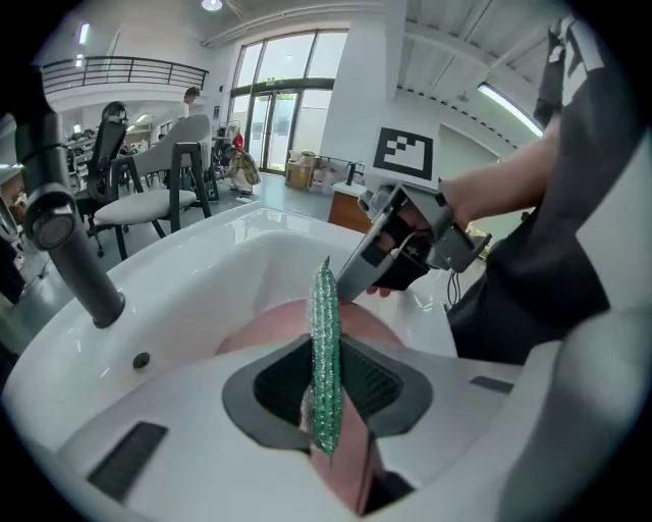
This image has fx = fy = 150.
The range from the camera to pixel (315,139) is 3.095 meters.
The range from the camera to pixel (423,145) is 0.103 meters.
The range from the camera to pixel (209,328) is 0.153 meters.
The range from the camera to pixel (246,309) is 0.218 meters.
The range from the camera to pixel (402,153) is 0.108 meters.
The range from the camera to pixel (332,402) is 0.074 meters.
